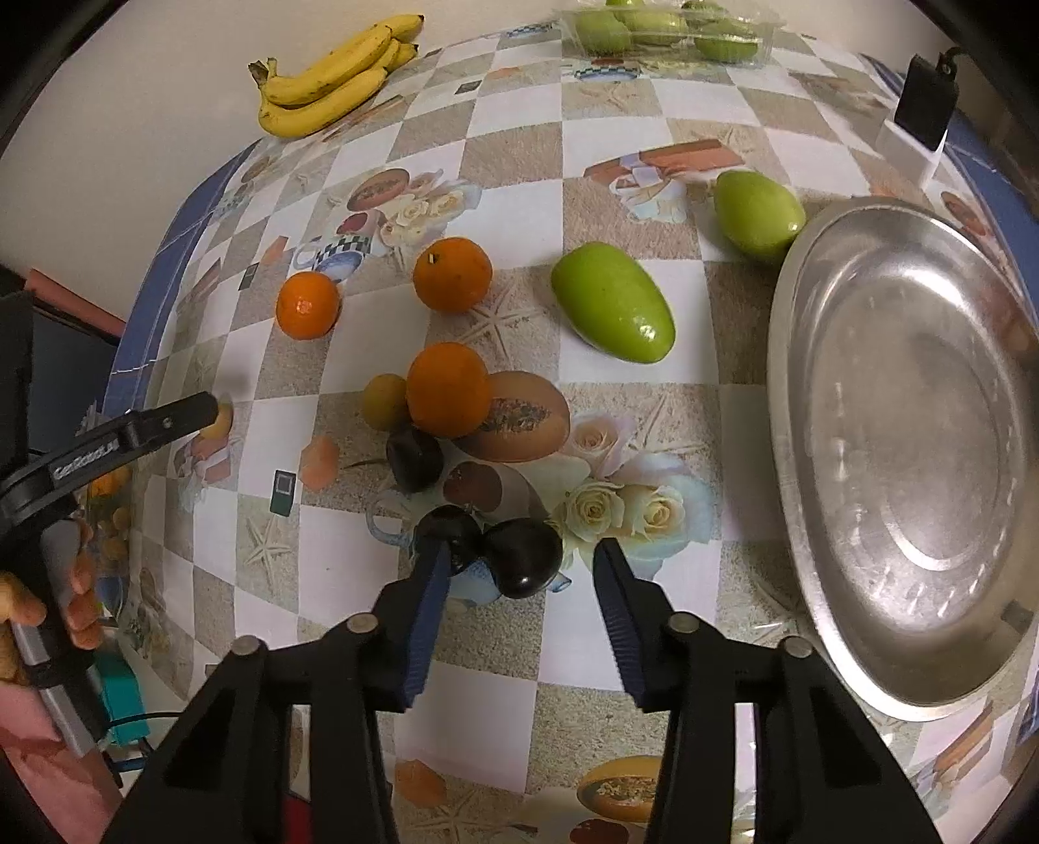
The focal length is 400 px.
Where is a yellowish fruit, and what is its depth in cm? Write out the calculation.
Location: (384, 401)
Edges: (384, 374), (384, 431)
Apparent span = 431 - 374 = 57 px
Real span ≈ 2.5 cm
Depth = focal length · real span / apparent span = 400 · 2.5 / 57 = 17.5 cm
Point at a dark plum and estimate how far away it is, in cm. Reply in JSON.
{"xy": [525, 556], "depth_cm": 13.1}
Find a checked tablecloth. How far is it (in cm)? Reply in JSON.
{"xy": [512, 215], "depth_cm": 18.5}
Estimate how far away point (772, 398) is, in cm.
10.6
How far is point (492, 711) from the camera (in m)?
0.141
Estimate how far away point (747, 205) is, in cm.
12.0
